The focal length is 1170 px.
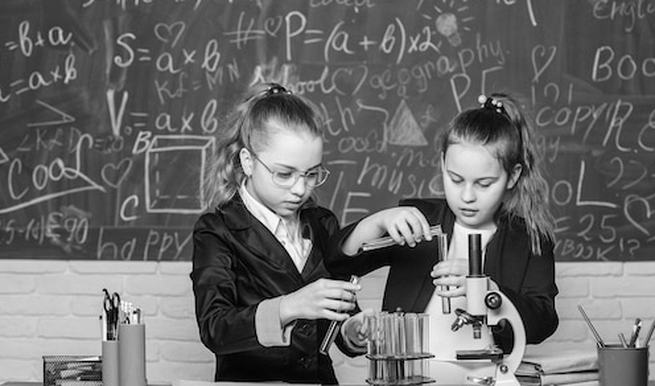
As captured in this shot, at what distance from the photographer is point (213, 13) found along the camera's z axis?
4.04 metres

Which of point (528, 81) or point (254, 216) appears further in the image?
point (528, 81)

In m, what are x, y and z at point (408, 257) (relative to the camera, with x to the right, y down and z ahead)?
(0.18, 0.15, 2.66)

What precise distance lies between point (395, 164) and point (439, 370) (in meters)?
1.59

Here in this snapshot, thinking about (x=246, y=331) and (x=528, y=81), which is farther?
(x=528, y=81)

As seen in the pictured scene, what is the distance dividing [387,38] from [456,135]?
1.54m

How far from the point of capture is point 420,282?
2.61 meters

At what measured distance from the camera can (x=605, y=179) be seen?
3999 millimetres

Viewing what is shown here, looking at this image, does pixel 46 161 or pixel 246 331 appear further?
pixel 46 161

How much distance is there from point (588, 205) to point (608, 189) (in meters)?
0.09

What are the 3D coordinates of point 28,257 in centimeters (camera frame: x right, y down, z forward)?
(-104, 22, 408)

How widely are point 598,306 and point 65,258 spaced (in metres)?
1.84

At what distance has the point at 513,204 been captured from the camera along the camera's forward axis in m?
2.60

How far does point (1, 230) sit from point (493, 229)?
6.96ft

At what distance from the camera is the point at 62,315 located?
13.4 feet

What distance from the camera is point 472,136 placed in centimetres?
252

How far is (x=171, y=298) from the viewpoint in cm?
404

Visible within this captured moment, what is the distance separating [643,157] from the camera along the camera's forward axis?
4007 mm

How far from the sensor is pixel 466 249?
2.56 m

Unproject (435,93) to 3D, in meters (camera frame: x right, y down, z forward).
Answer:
(0.37, -0.34, 4.01)

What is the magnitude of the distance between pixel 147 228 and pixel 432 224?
165 cm
